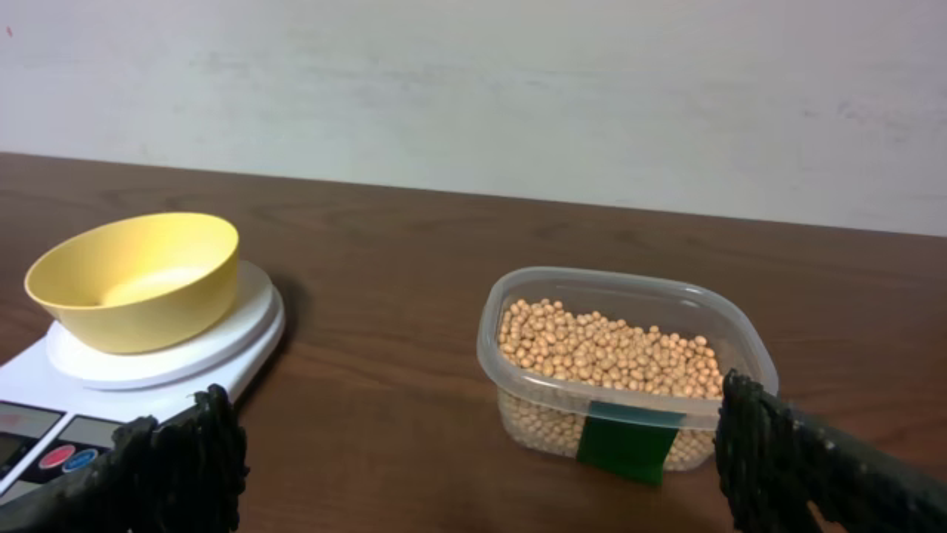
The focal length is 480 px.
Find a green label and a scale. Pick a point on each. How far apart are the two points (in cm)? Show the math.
Green label: pixel (623, 446), depth ≈ 25.8 cm
Scale: pixel (77, 391), depth ≈ 29.2 cm
Gap across the image ≈ 32.4 cm
Depth gap = 29.2 - 25.8 = 3.4 cm
Distance = sqrt(gap across the image^2 + depth gap^2) = sqrt(32.4^2 + 3.4^2) = 32.6 cm
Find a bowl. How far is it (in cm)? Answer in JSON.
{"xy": [133, 282], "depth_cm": 34.5}
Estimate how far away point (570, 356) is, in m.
0.277
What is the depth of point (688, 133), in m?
0.548
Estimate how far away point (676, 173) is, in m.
0.573
